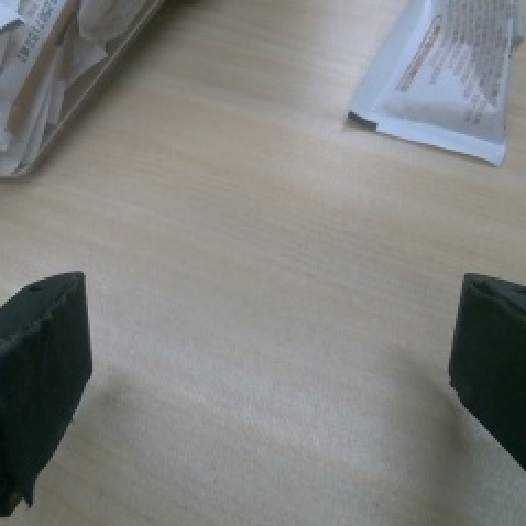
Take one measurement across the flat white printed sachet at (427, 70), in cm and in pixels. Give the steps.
Actual size: about 4.3 cm
Opposite edges: (373, 62), (508, 82)
Apparent size = sqrt((508 - 373)^2 + (82 - 62)^2) = 136 px
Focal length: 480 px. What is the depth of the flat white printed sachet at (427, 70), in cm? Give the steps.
Distance = focal length * actual size / apparent size = 480 * 4.3 / 136 = 15.2 cm
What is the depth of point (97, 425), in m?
0.10
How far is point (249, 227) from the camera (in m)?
0.13
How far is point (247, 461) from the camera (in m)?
0.10
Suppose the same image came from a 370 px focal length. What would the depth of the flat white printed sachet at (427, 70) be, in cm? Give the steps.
Distance = focal length * actual size / apparent size = 370 * 4.3 / 136 = 11.7 cm
